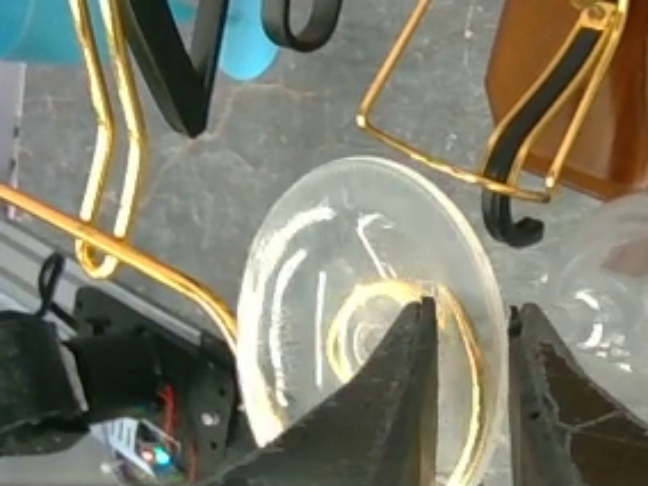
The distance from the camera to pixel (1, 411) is 22.5 inches.
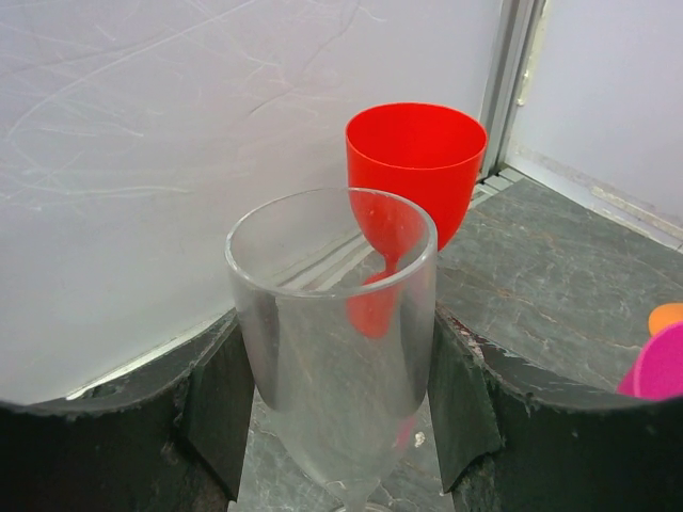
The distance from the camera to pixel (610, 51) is 15.7 inches.
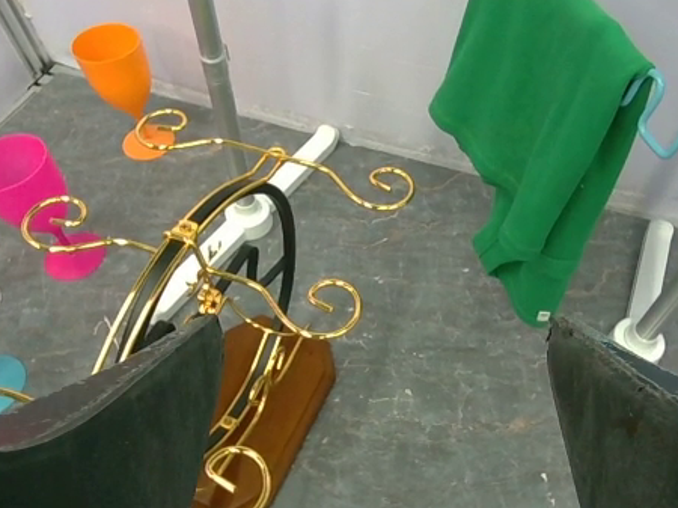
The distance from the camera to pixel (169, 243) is 15.6 inches.
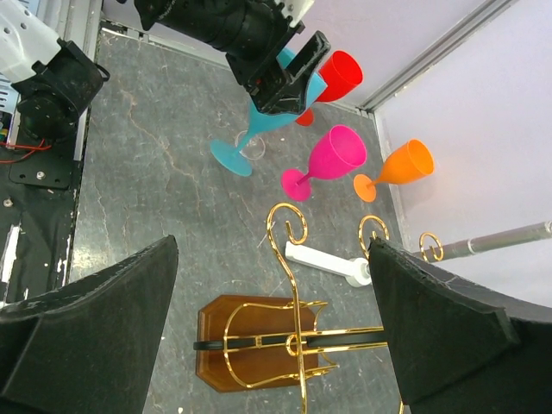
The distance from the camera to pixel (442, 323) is 3.3 inches.
